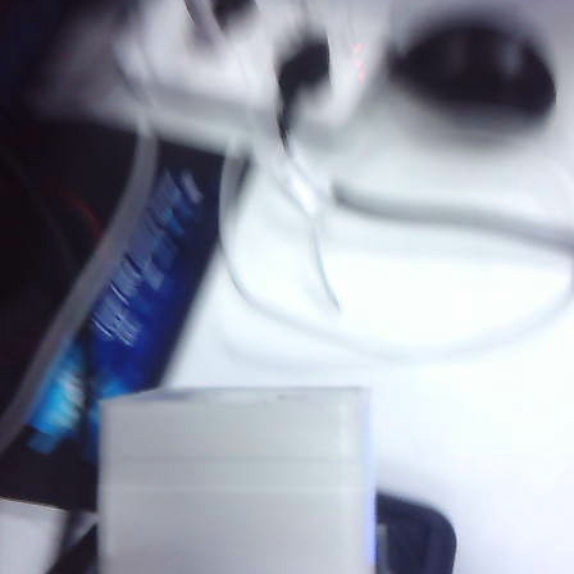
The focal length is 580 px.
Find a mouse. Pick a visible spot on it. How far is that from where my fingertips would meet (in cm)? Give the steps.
Where the fingertips would meet: at (241, 534), depth ≈ 9.5 cm
Mouse: at (479, 63), depth ≈ 35.1 cm
Ahead = object depth − fingertip depth = 35.1 − 9.5 = 25.6 cm
Right of the fingertips ≈ 11.8 cm
Down from the fingertips ≈ -18.1 cm
Straight-line distance = √(ahead² + right² + down²) = √(25.6² + 11.8² + (-18.1)²) = 33.5 cm
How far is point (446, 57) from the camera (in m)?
0.364
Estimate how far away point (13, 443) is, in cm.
32.1
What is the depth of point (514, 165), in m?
0.354
